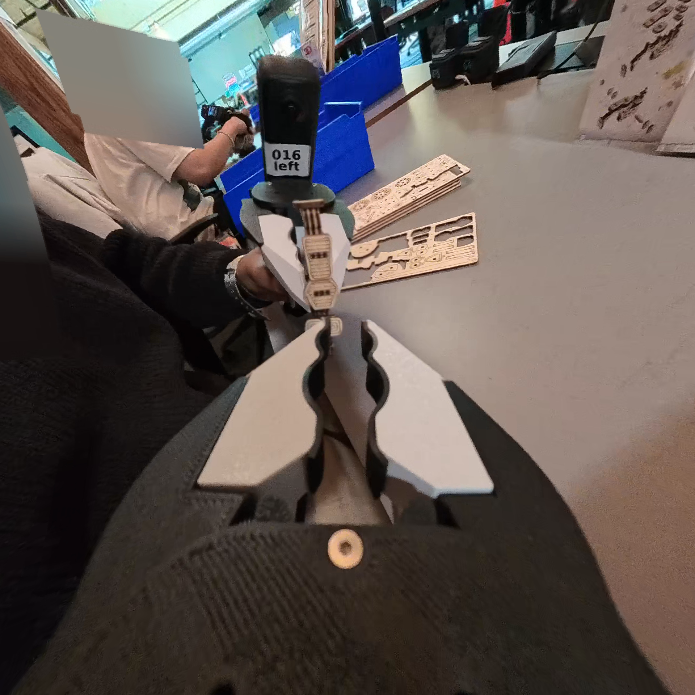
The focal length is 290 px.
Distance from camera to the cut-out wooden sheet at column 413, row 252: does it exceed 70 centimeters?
no
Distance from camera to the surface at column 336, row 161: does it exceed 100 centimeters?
no
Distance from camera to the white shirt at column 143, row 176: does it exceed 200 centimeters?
no
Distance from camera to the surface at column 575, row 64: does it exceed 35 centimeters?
yes
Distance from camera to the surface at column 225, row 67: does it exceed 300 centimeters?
yes
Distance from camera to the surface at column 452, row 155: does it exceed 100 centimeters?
no
